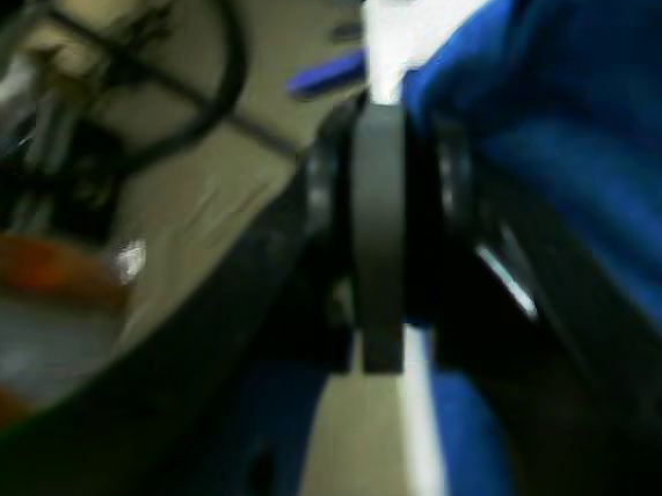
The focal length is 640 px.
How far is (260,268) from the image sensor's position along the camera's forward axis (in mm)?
80

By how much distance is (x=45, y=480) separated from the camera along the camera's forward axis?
0.177 feet

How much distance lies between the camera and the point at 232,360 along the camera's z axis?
0.066m

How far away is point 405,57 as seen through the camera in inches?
13.04

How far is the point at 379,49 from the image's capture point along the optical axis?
1.146 feet

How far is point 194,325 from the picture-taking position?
0.072 m
